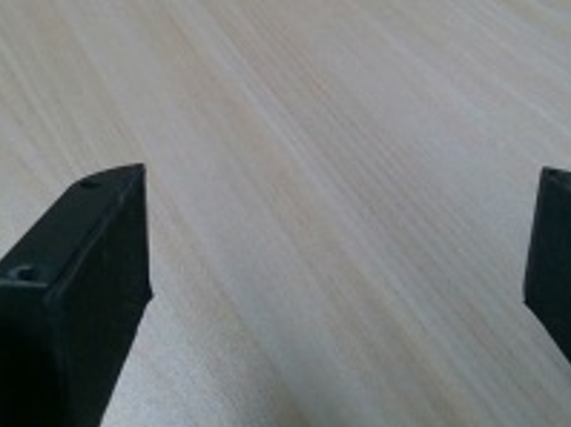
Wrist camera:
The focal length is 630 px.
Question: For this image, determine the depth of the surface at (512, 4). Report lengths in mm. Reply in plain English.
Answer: The depth of the surface at (512, 4) is 181 millimetres.

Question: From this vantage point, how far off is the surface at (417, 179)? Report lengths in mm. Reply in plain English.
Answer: The surface at (417, 179) has a depth from the camera of 157 millimetres.

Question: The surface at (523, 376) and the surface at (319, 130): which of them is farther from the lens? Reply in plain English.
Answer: Between the surface at (523, 376) and the surface at (319, 130), the object deeper in the scene is the surface at (319, 130).

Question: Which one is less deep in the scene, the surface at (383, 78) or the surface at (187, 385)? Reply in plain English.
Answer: Between the surface at (187, 385) and the surface at (383, 78), the nearer to the camera turns out to be the surface at (187, 385).

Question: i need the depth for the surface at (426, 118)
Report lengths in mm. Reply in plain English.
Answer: Relative to the camera, the surface at (426, 118) sits at a depth of 165 millimetres.

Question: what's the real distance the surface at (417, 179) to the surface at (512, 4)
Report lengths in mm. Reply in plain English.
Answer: The direct distance between the surface at (417, 179) and the surface at (512, 4) works out to 68 millimetres.

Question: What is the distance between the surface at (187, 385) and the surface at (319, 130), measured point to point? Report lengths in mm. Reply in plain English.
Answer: The straight-line distance between the surface at (187, 385) and the surface at (319, 130) is 73 millimetres.

